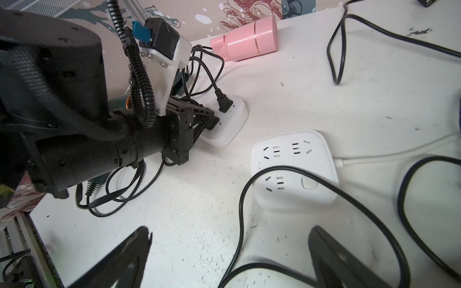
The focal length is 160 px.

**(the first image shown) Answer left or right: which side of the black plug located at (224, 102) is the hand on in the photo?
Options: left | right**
right

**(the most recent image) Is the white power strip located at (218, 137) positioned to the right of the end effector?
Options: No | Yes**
No

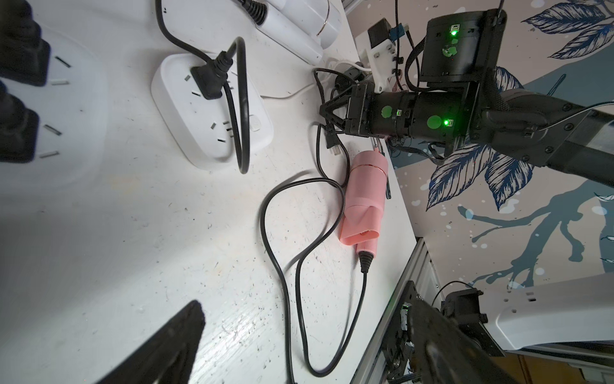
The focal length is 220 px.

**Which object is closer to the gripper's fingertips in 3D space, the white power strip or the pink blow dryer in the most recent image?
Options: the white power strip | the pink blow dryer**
the white power strip

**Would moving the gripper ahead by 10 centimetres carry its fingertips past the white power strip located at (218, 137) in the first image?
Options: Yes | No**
No

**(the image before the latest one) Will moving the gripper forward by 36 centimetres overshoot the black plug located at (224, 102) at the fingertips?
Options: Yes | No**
Yes

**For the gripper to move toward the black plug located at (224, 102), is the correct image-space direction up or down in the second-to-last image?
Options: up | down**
up

